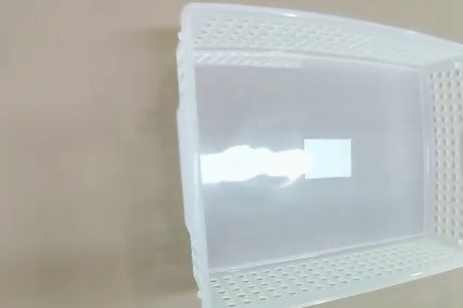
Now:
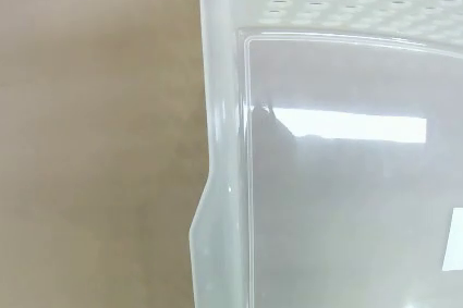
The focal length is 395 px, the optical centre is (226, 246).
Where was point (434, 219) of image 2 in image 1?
[293, 146]
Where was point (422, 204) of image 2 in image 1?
[284, 137]
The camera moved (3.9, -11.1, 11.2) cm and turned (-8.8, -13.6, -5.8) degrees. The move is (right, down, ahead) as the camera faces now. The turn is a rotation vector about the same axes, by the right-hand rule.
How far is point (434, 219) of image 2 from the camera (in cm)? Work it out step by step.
Same point in image 1: (293, 146)
Lens distortion: too large to triangulate
Estimated depth ≈ 18.0 cm
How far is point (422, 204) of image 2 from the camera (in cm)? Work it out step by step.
Same point in image 1: (284, 137)
Lens distortion: too large to triangulate
Estimated depth ≈ 17.6 cm
